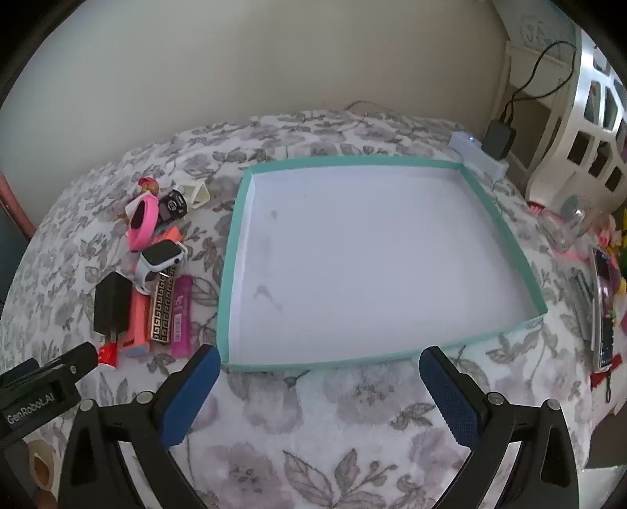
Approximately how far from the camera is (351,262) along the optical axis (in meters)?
0.220

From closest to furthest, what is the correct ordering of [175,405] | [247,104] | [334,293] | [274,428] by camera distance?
1. [175,405]
2. [274,428]
3. [334,293]
4. [247,104]

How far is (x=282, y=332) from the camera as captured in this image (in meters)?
0.190

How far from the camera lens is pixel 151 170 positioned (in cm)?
36.3

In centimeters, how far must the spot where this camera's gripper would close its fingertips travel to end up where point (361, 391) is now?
6.8

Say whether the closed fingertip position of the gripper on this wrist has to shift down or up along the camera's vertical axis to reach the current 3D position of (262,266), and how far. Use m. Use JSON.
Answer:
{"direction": "up", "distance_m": 0.046}

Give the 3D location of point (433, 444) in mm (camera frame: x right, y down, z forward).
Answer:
(88, 127, 134)

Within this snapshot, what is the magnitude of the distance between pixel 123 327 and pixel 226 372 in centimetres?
11.4

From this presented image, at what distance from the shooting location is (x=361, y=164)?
276mm

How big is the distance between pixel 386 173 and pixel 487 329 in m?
0.222

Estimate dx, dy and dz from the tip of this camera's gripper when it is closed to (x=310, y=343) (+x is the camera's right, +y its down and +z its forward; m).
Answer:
(-0.007, 0.016, 0.055)

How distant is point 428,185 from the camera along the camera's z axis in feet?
0.914

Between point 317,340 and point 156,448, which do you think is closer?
point 156,448

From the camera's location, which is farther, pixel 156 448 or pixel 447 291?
pixel 447 291

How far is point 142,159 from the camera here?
0.404 metres

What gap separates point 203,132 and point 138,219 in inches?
12.54

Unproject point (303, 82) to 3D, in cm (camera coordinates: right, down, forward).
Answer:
(-3.0, -41.9, 39.7)

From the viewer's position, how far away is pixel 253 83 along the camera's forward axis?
392 millimetres

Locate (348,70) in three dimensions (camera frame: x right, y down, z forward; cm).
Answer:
(6.7, -43.8, 37.1)

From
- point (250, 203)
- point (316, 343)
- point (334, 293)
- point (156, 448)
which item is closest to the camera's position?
point (156, 448)

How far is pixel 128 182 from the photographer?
1.162 feet

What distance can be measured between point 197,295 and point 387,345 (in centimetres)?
17.8

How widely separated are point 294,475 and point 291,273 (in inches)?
6.71

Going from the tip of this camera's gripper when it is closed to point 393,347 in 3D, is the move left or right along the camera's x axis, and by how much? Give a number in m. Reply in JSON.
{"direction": "right", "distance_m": 0.058}

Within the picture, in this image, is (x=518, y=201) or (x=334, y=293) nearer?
(x=334, y=293)

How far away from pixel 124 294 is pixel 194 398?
0.175 metres

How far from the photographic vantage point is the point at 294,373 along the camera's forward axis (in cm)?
17.3
